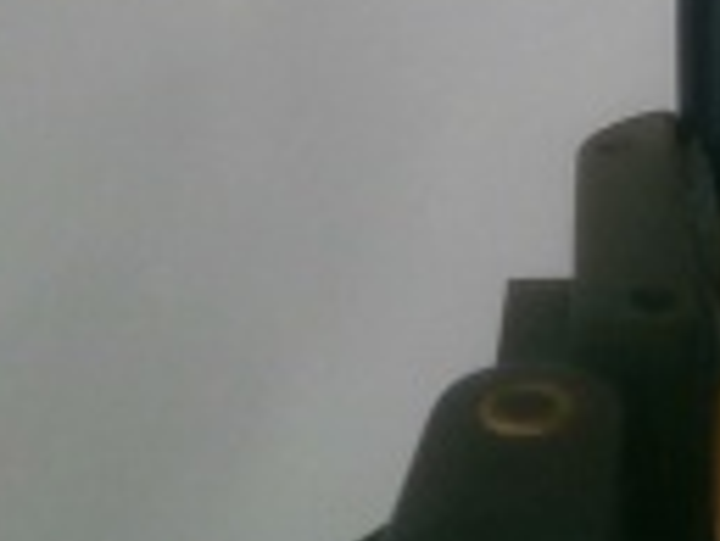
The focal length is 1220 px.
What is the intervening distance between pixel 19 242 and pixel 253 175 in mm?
37

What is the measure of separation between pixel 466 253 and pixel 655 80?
1.68 inches

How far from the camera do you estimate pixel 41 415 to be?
0.197 m

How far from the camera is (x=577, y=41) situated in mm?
197

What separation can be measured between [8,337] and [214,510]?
1.62 inches

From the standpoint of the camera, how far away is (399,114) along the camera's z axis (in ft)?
0.651

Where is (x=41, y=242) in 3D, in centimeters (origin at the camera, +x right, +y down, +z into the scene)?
(-4.7, -0.5, 20.1)

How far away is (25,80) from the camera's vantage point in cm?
20.6

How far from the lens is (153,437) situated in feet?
0.639

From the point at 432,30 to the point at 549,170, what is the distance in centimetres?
3.1

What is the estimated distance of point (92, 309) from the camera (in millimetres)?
199

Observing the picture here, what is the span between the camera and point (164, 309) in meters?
0.198

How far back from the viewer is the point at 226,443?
19.3 cm

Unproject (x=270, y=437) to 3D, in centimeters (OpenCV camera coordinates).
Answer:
(-1.2, 2.5, 19.3)

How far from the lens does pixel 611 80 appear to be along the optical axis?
0.642 feet

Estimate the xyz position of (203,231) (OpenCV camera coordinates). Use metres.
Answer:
(-0.023, -0.007, 0.199)
